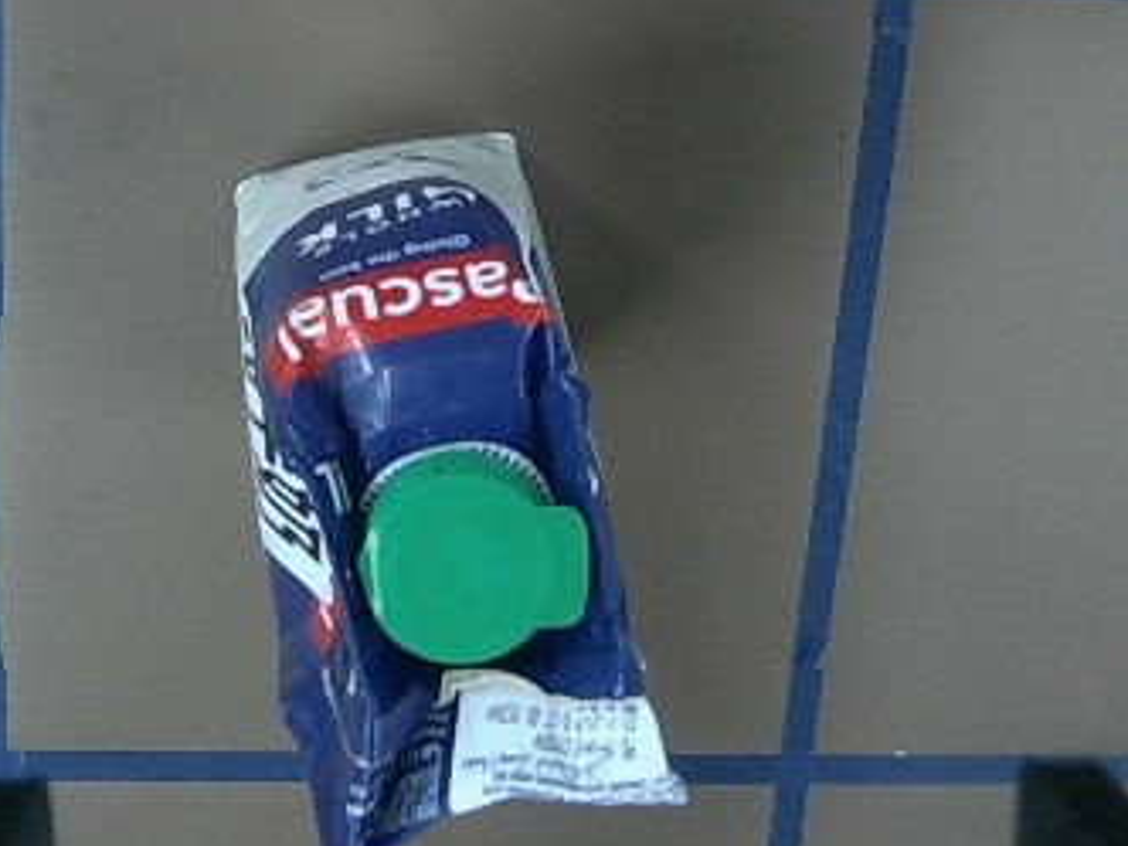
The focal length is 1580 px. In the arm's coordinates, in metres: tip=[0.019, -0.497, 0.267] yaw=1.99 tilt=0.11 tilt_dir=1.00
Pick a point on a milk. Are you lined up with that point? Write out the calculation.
Milk: pixel (419, 511)
Where the gripper would land: (455, 510)
Offset right in the image ≈ -0.006 m
Offset up in the image ≈ -0.001 m
Image right, in the arm's axes = (cos(yaw), sin(yaw)) = (cos(1.99), sin(1.99)) = (-0.407, 0.913)
Image up, in the arm's axes = (-sin(yaw), cos(yaw)) = (-0.913, -0.407)
Move = offset right × image right + offset up × image up = -0.006 × (-0.407, 0.913) + (-0.001) × (-0.913, -0.407) = (0.003, -0.005) m
New position = tip + move = (0.019, -0.497) + (0.003, -0.005) = (0.022, -0.502) m
Distance to move = √(0.003² + (-0.005)²) = 0.006 m
Lined up (within 0.02 m)? 0.006 < 0.02, so yes
